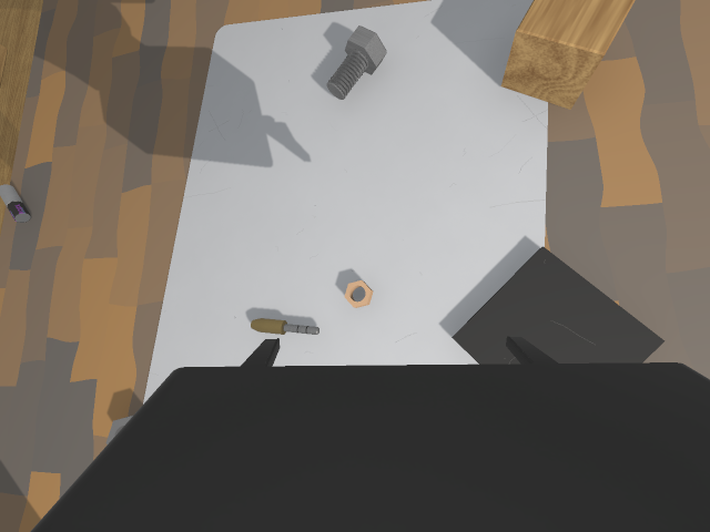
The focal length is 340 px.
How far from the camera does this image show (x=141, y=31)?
38.9 cm

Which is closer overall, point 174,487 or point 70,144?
point 174,487

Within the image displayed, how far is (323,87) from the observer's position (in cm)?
31.7

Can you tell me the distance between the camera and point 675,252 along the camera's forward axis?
23.0 centimetres

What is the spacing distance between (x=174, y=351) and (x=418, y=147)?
28.0 centimetres

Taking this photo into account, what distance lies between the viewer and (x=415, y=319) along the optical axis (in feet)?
0.856

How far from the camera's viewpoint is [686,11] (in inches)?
10.06

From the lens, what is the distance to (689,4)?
0.256m

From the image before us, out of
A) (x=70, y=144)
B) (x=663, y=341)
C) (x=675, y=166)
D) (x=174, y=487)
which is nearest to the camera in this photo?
(x=174, y=487)

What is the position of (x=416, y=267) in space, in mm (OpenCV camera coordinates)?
(49, 1, 268)

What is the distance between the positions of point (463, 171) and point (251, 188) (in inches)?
7.46

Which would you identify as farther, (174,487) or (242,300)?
(242,300)

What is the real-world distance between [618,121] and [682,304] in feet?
0.454

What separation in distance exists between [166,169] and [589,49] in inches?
14.41

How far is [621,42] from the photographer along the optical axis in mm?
263

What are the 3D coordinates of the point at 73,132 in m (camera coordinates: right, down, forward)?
(-0.321, -0.153, 0.386)

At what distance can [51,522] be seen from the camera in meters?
0.036
